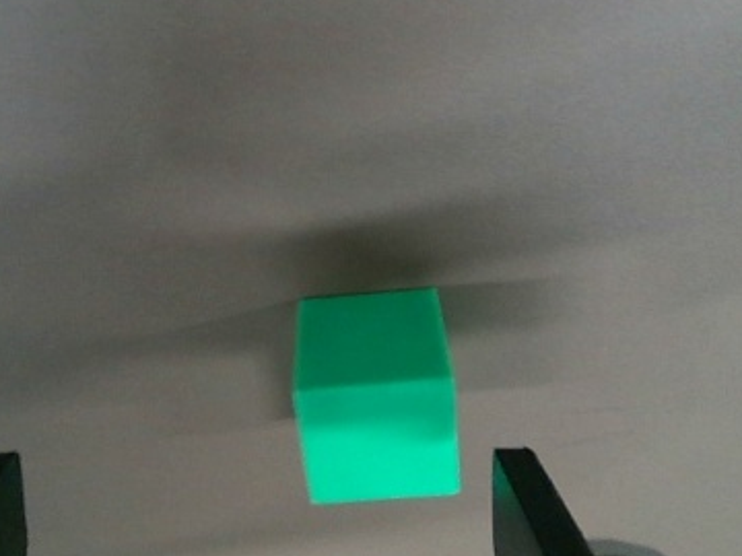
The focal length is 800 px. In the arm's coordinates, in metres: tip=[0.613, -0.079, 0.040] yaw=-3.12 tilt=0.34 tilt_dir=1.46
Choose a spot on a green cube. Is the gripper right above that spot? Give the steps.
Green cube: pixel (374, 373)
Spot straight below the gripper: (277, 308)
Offset right in the image ≈ 0.025 m
Offset up in the image ≈ 0.003 m
Image right, in the arm's axes = (cos(yaw), sin(yaw)) = (cos(-3.12), sin(-3.12)) = (-1.000, -0.022)
Image up, in the arm's axes = (-sin(yaw), cos(yaw)) = (0.022, -1.000)
Move = offset right × image right + offset up × image up = 0.025 × (-1.000, -0.022) + 0.003 × (0.022, -1.000) = (-0.025, -0.004) m
Target = tip + move = (0.613, -0.079) + (-0.025, -0.004) = (0.588, -0.083) m
Length of the move = √((-0.025)² + (-0.004)²) = 0.025 m
Lined up (within 0.02 m)? 0.025 ≥ 0.02, so no
